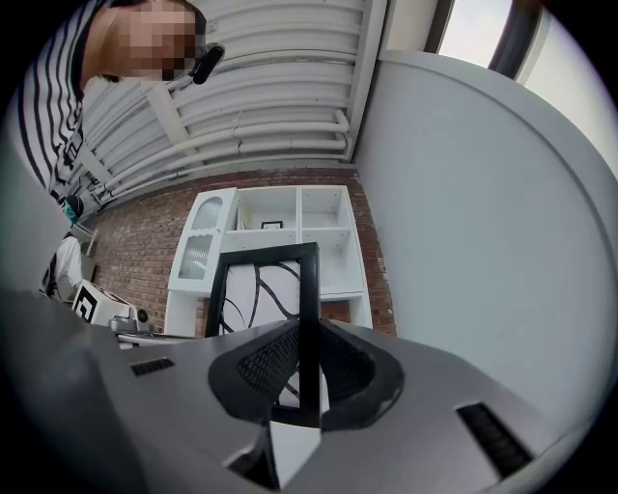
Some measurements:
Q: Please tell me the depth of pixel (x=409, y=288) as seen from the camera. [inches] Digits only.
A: 27.2
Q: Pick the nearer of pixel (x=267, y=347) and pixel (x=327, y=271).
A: pixel (x=267, y=347)
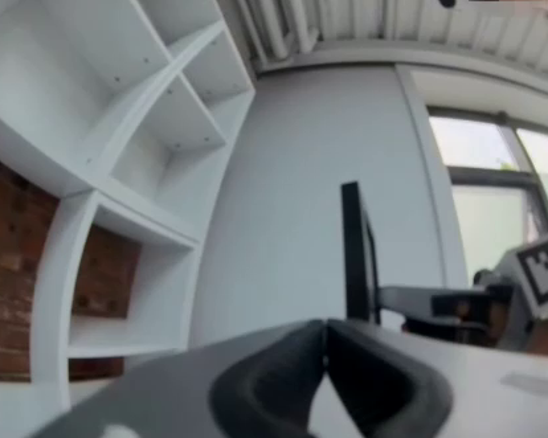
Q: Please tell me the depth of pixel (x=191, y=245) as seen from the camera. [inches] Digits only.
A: 19.5
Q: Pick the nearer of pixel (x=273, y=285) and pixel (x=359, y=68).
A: pixel (x=273, y=285)
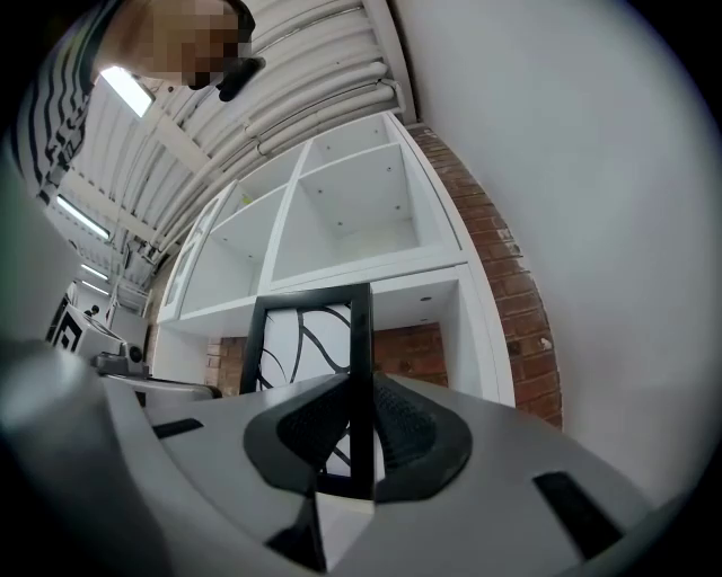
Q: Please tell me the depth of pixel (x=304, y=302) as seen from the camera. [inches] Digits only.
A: 5.3
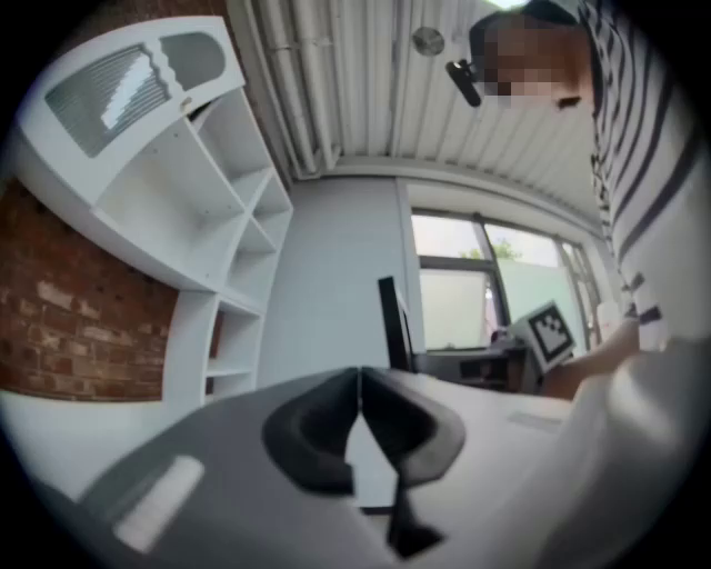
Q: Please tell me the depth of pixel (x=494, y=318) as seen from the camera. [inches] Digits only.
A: 51.5
